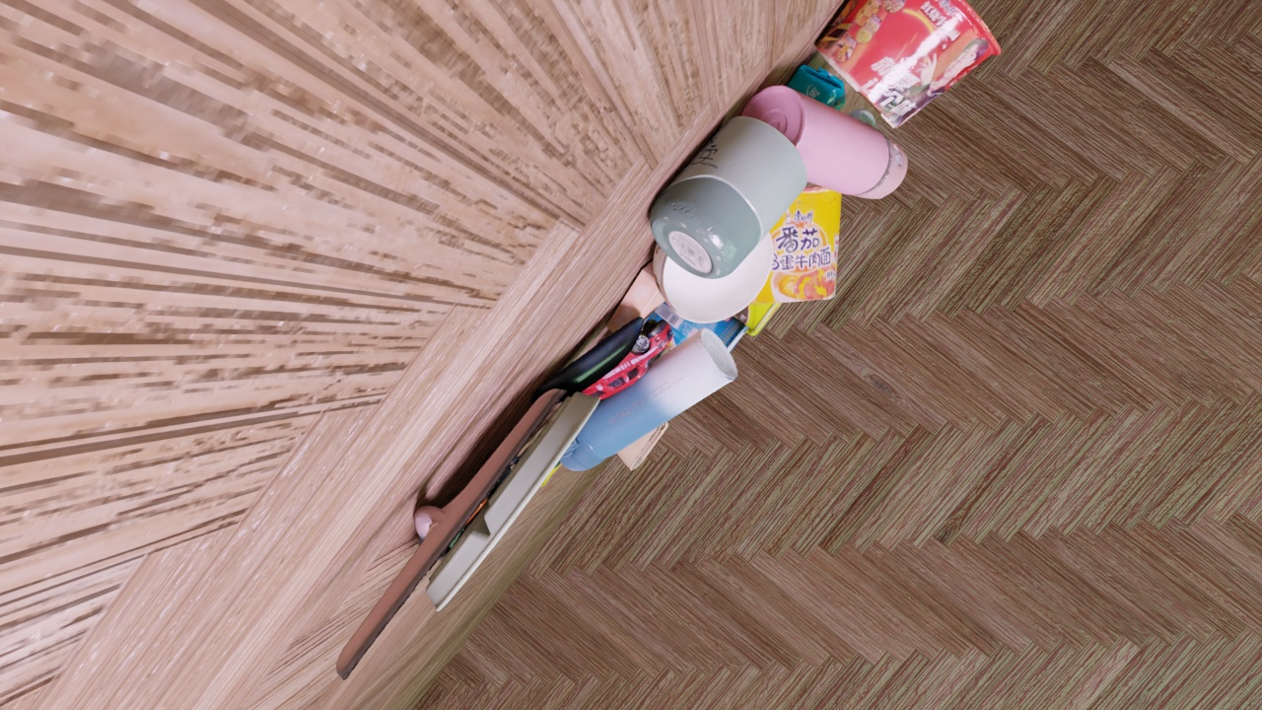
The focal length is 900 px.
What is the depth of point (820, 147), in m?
0.77
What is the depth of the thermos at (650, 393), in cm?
98.0
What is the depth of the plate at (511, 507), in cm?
79.2
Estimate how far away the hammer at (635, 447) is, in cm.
127.3
